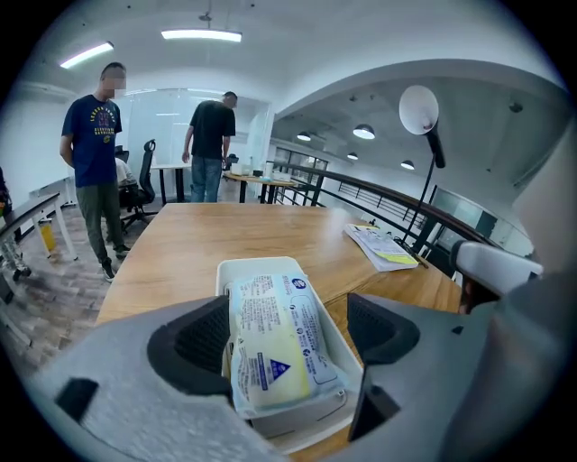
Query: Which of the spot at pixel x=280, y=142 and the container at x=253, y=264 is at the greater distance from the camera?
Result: the spot at pixel x=280, y=142
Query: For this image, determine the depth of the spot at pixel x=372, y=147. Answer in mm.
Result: 5223mm
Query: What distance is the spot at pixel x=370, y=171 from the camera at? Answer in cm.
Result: 586.3cm
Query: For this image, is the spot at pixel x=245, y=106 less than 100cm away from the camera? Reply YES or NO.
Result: NO
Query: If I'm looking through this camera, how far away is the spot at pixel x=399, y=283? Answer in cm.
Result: 30.2cm
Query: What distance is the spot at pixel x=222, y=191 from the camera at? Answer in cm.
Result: 348.8cm
